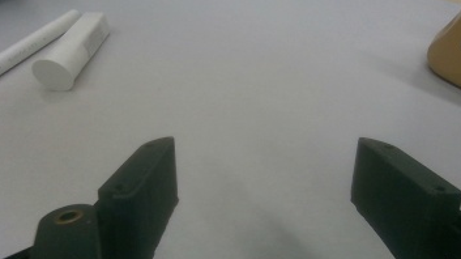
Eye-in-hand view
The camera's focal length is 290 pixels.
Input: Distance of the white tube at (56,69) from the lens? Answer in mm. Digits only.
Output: 200
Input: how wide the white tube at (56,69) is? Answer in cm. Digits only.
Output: 2.5
